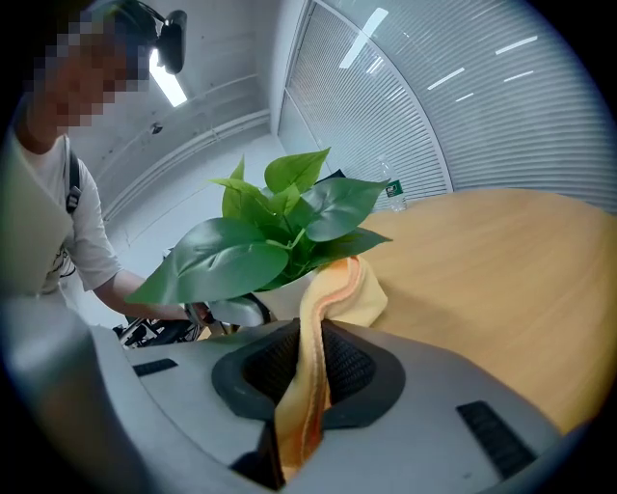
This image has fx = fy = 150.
Question: Give me the direct distance from the cloth located at (336, 288) to the spot at (206, 184). (in m) Digits only.
Answer: 3.12

Question: Which lies at the greater depth: the spot at (295, 132) or the spot at (368, 128)?
Answer: spot at (295, 132)

Question: what's the gap in depth from the spot at (341, 139) to the spot at (188, 210)
(in m) Digits only.
Answer: 1.18

Question: how far away is the cloth located at (336, 288) from the camera in this shot
(in m) Digits only.
Answer: 0.11

Question: Estimate the distance between the camera and the spot at (206, 184). (in m) Digits only.
Answer: 2.25

Question: Is the spot at (218, 175) less than 4 metres away from where the picture was taken? True or false?
Answer: True

Question: Report the depth value at the spot at (307, 148). (in m) Digits only.
Answer: 1.62

